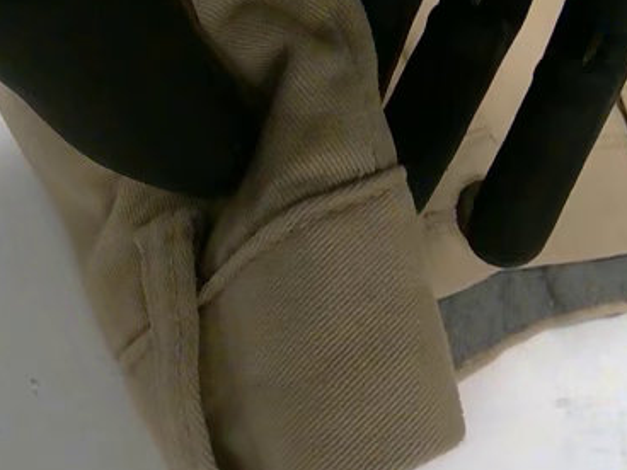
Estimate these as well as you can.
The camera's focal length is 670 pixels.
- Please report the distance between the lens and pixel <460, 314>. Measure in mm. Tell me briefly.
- Pixel <460, 314> sits 193 millimeters from the camera.
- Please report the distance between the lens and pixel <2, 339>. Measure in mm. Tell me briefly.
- Pixel <2, 339> sits 133 millimeters from the camera.
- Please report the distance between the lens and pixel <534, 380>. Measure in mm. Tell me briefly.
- Pixel <534, 380> sits 197 millimeters from the camera.
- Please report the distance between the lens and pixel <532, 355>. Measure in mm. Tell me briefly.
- Pixel <532, 355> sits 200 millimeters from the camera.
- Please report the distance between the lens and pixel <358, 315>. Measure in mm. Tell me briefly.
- Pixel <358, 315> sits 93 millimeters from the camera.
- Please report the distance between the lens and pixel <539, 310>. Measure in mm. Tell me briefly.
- Pixel <539, 310> sits 207 millimeters from the camera.
